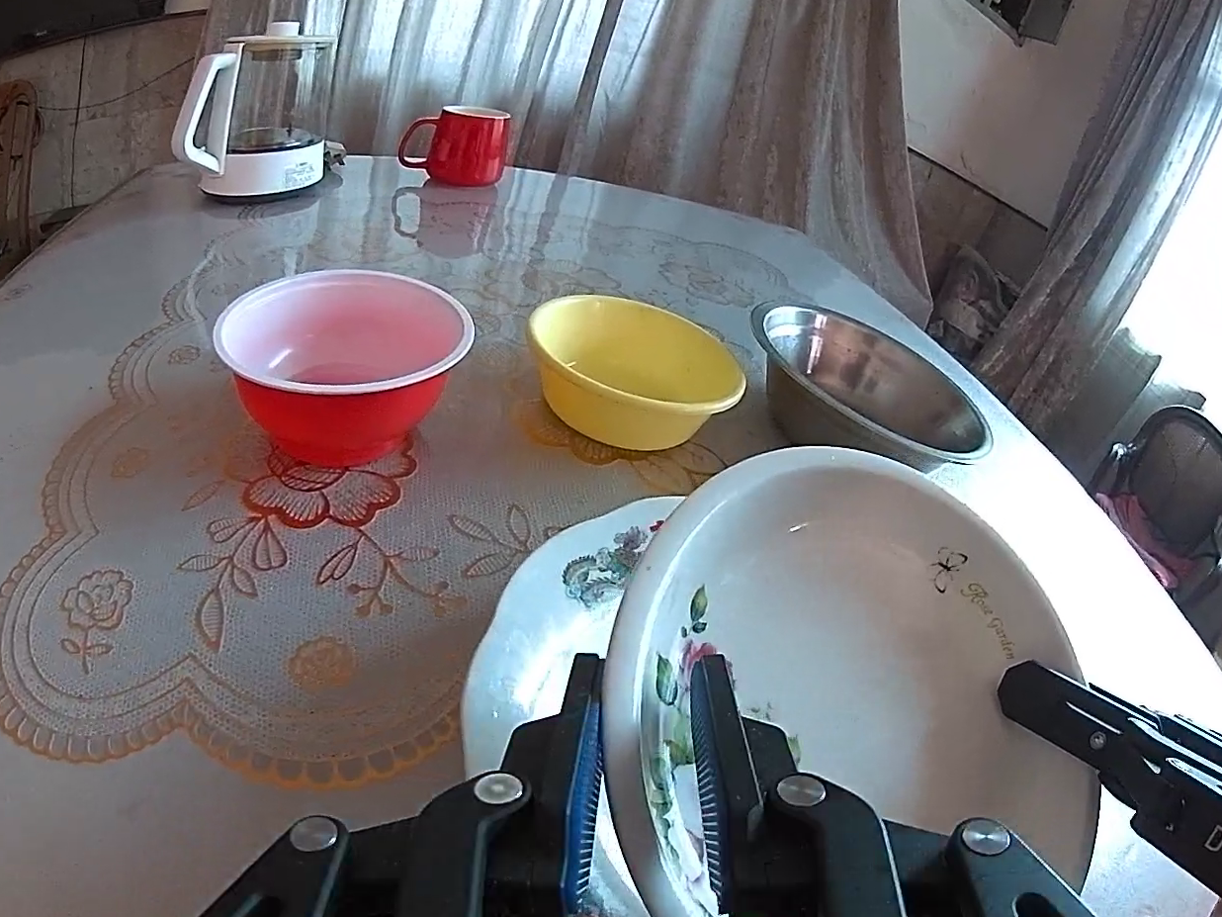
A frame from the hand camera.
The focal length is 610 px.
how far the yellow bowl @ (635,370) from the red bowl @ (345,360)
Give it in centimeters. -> It comes to 16.4 cm.
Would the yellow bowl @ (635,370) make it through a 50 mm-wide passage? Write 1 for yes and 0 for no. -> 0
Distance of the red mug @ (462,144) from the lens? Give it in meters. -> I'd say 0.550 m.
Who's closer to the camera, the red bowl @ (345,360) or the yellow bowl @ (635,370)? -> The red bowl, it seems.
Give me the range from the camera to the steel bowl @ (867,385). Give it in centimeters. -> Its depth is about 40.5 cm.
